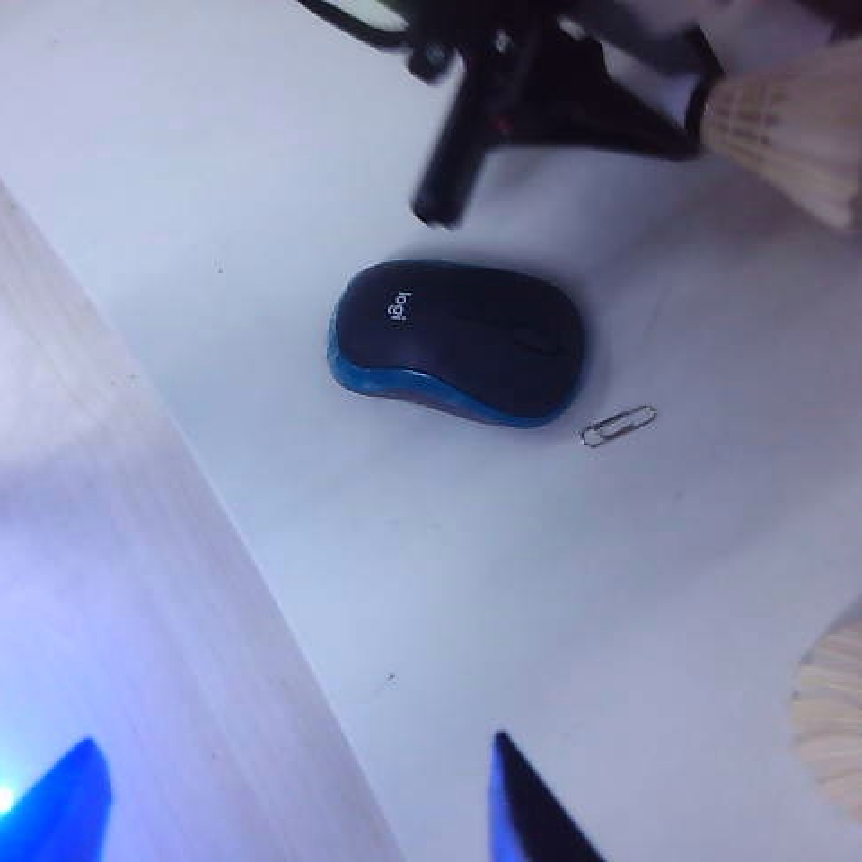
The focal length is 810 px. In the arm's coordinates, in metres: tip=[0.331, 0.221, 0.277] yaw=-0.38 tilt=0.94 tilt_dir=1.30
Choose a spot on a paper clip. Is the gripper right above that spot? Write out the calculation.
Paper clip: pixel (640, 417)
Where the gripper would land: (440, 754)
Error right in the image ≈ 0.076 m
Error up in the image ≈ 0.118 m
Image right, in the arm's axes = (cos(yaw), sin(yaw)) = (cos(-0.38), sin(-0.38)) = (0.929, -0.371)
Image up, in the arm's axes = (-sin(yaw), cos(yaw)) = (0.371, 0.929)
Move = error right × image right + error up × image up = 0.076 × (0.929, -0.371) + 0.118 × (0.371, 0.929) = (0.114, 0.081) m
New position = tip + move = (0.331, 0.221) + (0.114, 0.081) = (0.445, 0.302) m
Distance to move = √(0.114² + 0.081²) = 0.140 m
Lined up (within 0.02 m)? 0.140 ≥ 0.02, so no
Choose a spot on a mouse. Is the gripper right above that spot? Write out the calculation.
Mouse: pixel (464, 340)
Where the gripper would land: (440, 754)
Error right in the image ≈ 0.014 m
Error up in the image ≈ 0.136 m
Image right, in the arm's axes = (cos(yaw), sin(yaw)) = (cos(-0.38), sin(-0.38)) = (0.929, -0.371)
Image up, in the arm's axes = (-sin(yaw), cos(yaw)) = (0.371, 0.929)
Move = error right × image right + error up × image up = 0.014 × (0.929, -0.371) + 0.136 × (0.371, 0.929) = (0.063, 0.121) m
New position = tip + move = (0.331, 0.221) + (0.063, 0.121) = (0.394, 0.342) m
Distance to move = √(0.063² + 0.121²) = 0.136 m
Lined up (within 0.02 m)? 0.136 ≥ 0.02, so no
